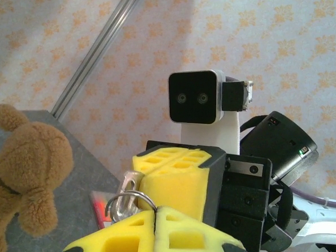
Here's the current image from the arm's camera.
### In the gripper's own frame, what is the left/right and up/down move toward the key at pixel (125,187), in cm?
left 1.5 centimetres, up 0.8 centimetres

